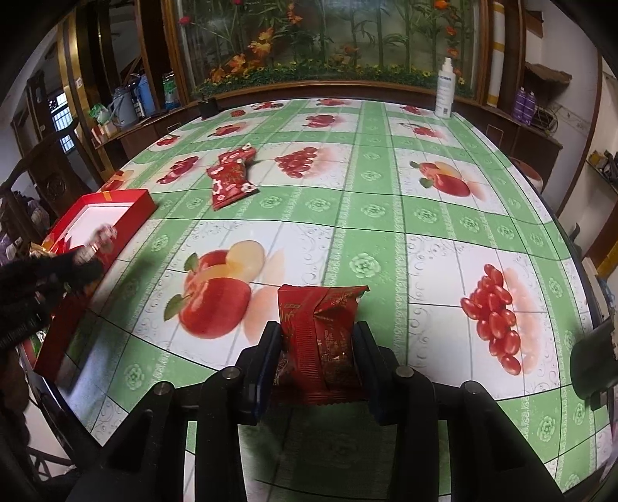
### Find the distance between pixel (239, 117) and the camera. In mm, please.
509 mm

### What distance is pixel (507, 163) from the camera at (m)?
0.272 m

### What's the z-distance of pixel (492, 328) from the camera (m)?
0.130 m

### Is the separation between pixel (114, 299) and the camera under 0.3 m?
Yes

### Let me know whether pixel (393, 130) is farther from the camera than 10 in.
Yes

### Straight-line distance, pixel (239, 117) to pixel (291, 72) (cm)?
87.2 cm

